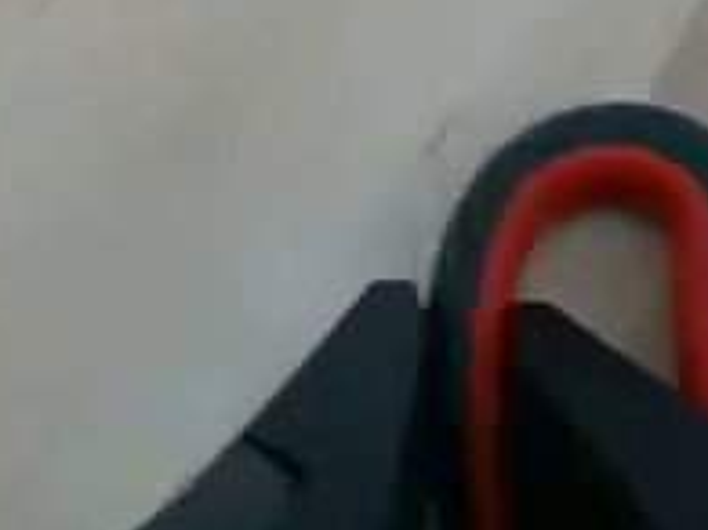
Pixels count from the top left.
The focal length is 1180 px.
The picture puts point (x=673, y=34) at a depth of 4.5 inches.
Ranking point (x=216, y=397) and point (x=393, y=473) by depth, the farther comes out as point (x=216, y=397).
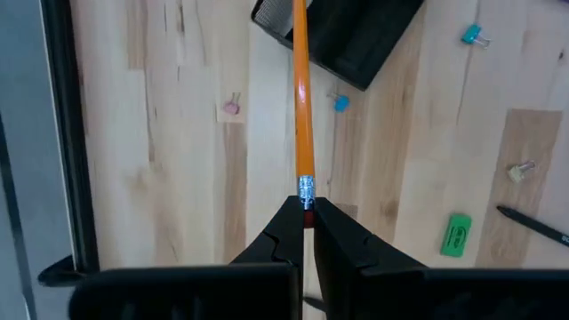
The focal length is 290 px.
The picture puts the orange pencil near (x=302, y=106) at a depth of 5.0 inches.
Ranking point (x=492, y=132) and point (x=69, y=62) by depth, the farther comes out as point (x=69, y=62).
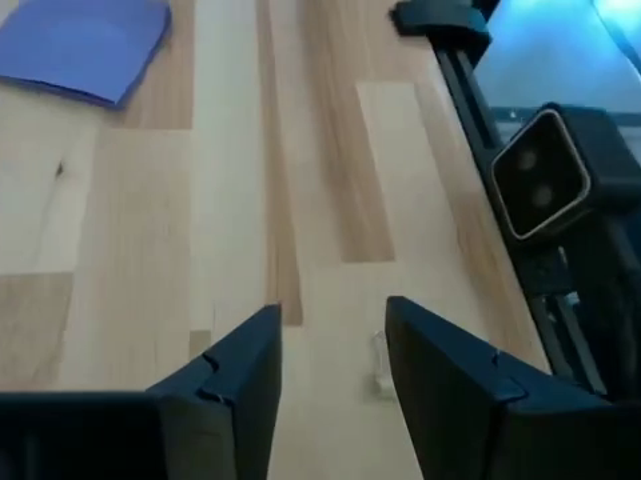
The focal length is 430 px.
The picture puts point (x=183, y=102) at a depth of 8.4 inches.
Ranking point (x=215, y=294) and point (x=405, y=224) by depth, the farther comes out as point (x=405, y=224).
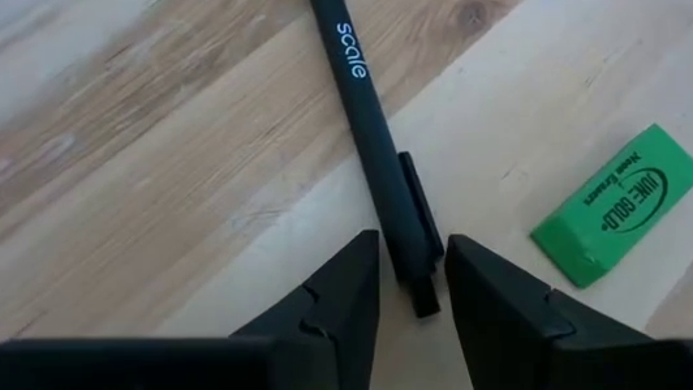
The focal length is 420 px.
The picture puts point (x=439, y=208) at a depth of 4.5 inches.
